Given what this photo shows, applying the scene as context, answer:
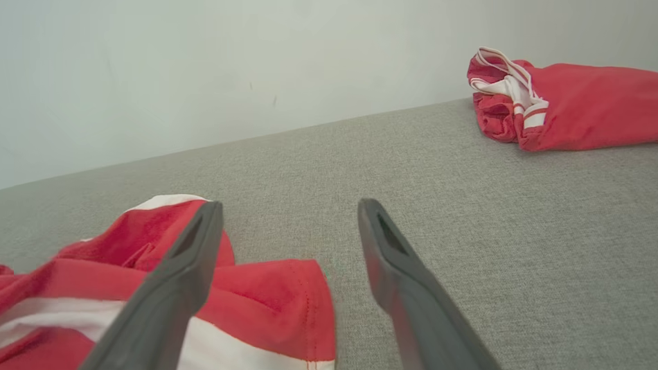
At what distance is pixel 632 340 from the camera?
154 mm

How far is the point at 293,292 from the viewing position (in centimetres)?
17.8

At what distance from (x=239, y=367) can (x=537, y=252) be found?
0.175 metres

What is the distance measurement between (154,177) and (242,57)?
0.298 meters

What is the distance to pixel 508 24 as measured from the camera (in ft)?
1.814

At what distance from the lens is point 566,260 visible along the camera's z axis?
19.6 centimetres

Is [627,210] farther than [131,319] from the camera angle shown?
Yes

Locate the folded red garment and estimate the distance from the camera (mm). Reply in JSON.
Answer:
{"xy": [607, 106], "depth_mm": 283}

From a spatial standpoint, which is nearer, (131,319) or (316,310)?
(131,319)

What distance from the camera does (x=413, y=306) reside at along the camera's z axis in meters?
0.073

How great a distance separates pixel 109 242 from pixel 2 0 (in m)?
0.583

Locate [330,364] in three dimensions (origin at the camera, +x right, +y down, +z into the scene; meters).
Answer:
(0.001, 0.086, 0.159)

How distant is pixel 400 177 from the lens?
0.291 meters

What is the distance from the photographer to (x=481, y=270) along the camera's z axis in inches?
7.77

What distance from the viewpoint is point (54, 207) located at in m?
0.328

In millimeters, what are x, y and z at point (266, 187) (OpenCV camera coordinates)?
(-58, 2, 311)

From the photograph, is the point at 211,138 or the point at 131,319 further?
the point at 211,138

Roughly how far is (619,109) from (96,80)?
71.6cm
